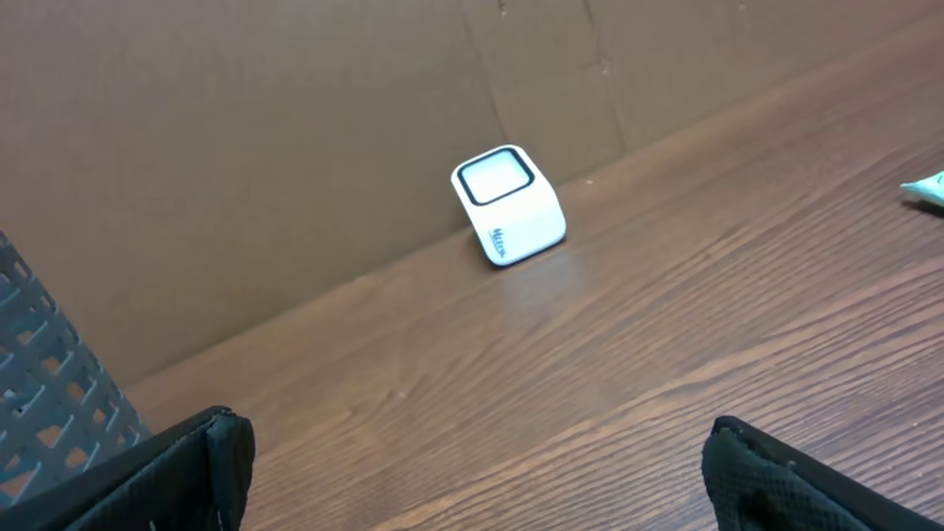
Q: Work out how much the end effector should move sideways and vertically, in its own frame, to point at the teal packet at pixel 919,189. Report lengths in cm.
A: Right 32.0 cm; down 2.8 cm
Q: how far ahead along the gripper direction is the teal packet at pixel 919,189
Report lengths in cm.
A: 26.1 cm
